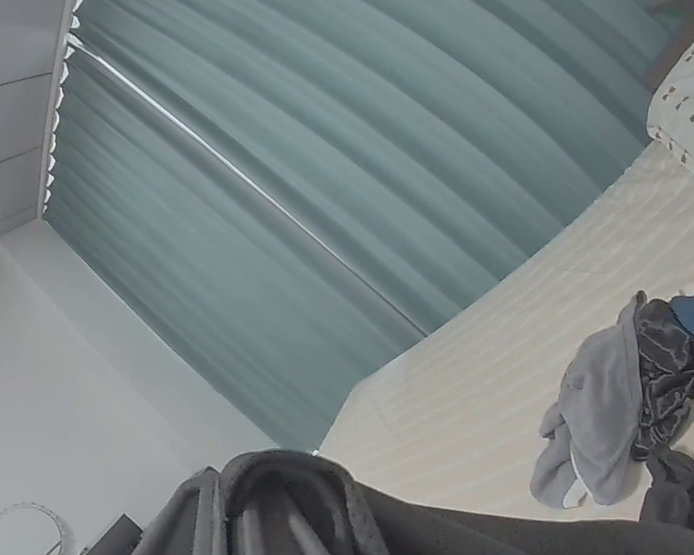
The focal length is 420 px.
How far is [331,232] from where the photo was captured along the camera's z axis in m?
1.974

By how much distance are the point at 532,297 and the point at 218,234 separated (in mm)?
1625

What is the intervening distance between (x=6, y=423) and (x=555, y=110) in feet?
11.571

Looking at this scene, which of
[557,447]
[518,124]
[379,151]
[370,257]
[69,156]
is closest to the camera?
[557,447]

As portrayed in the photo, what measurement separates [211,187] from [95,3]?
1242mm

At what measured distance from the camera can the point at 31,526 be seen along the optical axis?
1.964 m

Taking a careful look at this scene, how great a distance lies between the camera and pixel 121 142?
215.1 cm

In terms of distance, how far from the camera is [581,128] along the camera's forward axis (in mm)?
1422

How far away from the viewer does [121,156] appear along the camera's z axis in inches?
86.81

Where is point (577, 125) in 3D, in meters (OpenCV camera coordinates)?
(0.837, -0.509, 1.422)

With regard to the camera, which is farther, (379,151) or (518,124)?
(379,151)

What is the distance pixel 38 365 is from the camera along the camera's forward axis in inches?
99.61

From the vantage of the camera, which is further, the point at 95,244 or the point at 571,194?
the point at 95,244

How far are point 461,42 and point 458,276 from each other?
93.0 centimetres

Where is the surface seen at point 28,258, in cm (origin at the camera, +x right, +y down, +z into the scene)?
(-238.2, -12.8, 258.5)

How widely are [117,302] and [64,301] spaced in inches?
16.11

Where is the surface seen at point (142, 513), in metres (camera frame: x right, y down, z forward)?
(-1.298, 1.657, 2.431)

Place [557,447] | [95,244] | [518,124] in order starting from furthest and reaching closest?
[95,244]
[518,124]
[557,447]

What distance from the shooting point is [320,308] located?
222.2 cm

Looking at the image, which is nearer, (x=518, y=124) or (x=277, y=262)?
(x=518, y=124)

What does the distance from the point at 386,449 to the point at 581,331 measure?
0.630 meters

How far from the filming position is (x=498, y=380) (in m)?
1.021

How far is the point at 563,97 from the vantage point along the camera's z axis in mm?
1392
